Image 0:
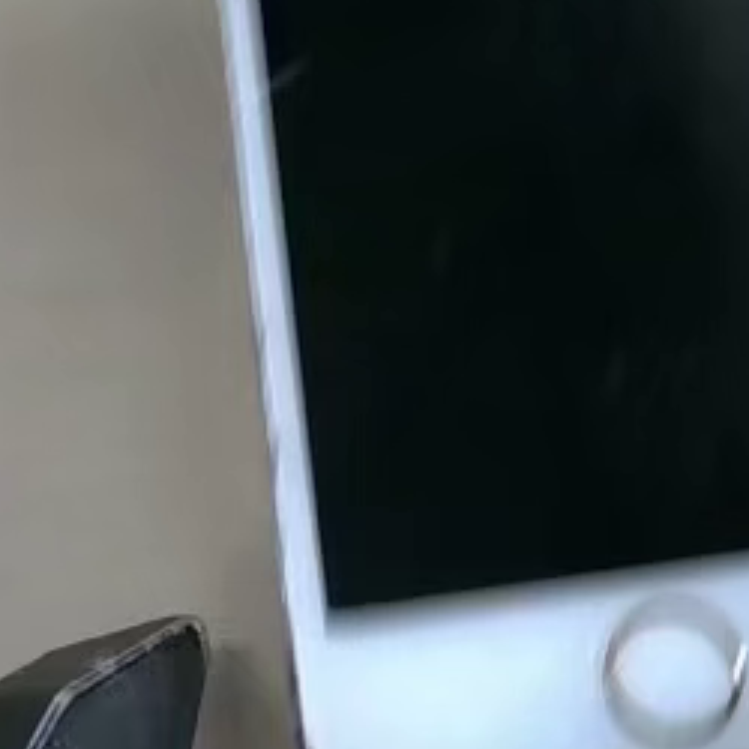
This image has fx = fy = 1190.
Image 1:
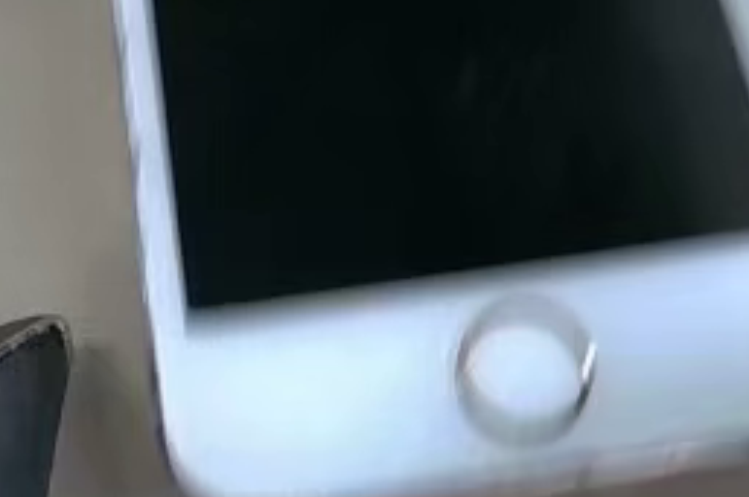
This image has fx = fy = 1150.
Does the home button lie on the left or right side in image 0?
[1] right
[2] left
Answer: [1] right
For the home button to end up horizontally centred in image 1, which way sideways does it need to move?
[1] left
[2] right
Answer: [1] left
